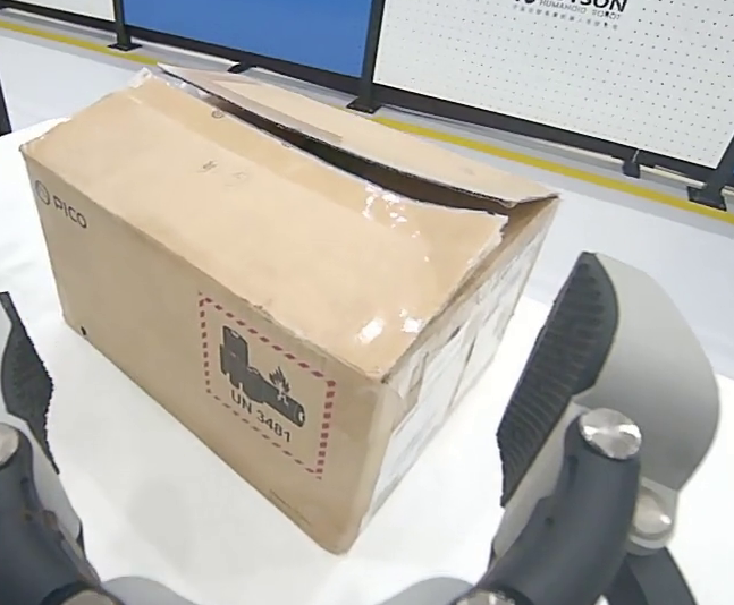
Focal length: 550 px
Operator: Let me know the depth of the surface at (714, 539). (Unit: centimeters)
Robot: I'd estimate 40.5 centimeters.
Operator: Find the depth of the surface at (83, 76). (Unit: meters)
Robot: About 2.175 meters from the camera.
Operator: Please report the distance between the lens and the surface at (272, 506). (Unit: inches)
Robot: 14.7 inches.
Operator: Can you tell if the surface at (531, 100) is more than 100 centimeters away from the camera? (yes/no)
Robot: yes
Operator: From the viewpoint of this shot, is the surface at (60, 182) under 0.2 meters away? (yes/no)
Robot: no
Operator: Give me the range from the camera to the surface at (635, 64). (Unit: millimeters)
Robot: Estimated at 2001 millimeters.
